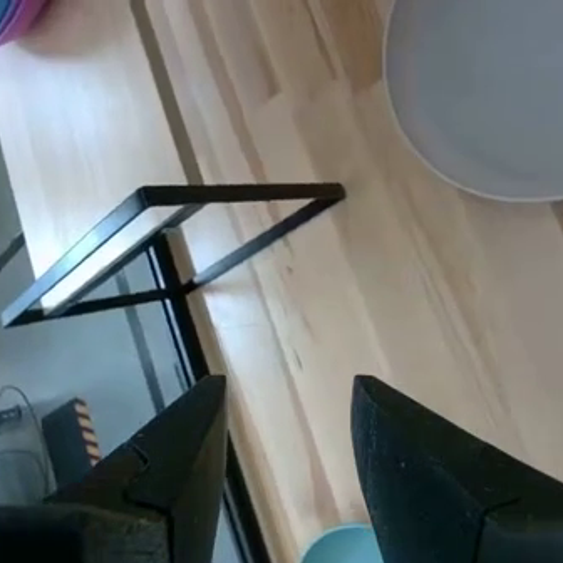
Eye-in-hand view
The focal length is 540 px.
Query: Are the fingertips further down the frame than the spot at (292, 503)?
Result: No.
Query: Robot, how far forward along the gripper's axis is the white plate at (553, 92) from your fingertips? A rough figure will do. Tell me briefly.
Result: About 22 cm.
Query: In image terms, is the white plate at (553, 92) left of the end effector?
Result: No.
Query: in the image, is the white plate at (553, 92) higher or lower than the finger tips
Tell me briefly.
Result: In the image, the white plate at (553, 92) appears higher than the finger tips.
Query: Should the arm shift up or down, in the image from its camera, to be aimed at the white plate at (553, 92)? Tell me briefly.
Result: Up, in the image.
